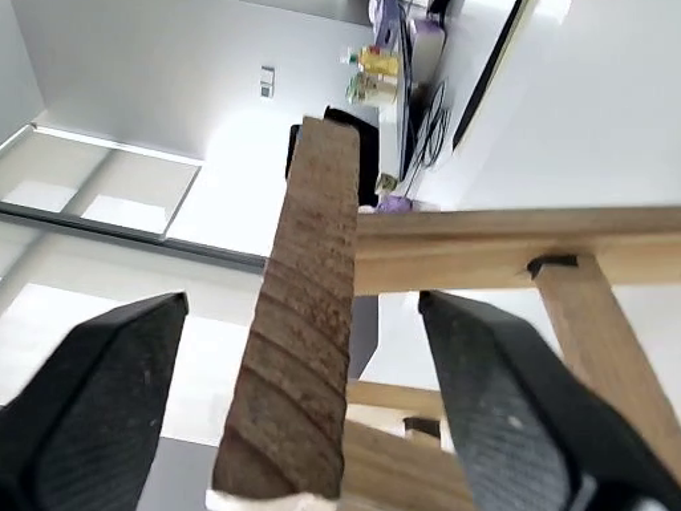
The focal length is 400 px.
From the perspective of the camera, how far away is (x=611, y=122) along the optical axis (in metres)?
0.33

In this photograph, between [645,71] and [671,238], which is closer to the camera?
[671,238]

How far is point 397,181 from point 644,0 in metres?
0.67

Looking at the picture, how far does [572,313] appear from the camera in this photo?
0.12 meters

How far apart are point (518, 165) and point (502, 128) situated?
0.08 m

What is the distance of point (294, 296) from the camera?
0.294ft

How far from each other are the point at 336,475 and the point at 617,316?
0.10 meters

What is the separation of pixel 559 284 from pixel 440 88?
0.78 meters

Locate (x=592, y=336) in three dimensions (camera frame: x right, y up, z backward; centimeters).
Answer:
(7.2, -2.3, -11.9)

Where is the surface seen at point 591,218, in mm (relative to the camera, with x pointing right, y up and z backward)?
(81, 12, -138)

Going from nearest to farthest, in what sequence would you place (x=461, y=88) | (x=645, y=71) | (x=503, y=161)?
(x=645, y=71) < (x=503, y=161) < (x=461, y=88)

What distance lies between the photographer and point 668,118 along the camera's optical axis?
275 millimetres

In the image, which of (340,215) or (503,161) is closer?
(340,215)

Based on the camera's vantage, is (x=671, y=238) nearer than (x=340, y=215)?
No

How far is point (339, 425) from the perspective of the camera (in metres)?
0.07

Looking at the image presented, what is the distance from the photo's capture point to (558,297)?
12.9 centimetres

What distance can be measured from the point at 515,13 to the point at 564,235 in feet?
1.73

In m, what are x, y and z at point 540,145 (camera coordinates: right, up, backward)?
(0.195, 0.107, -0.417)

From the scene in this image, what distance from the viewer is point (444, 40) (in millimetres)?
862

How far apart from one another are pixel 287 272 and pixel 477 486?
0.193ft

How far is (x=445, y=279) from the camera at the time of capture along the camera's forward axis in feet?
0.46

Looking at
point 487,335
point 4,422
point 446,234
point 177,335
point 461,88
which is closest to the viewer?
point 4,422

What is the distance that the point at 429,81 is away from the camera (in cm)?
90.7
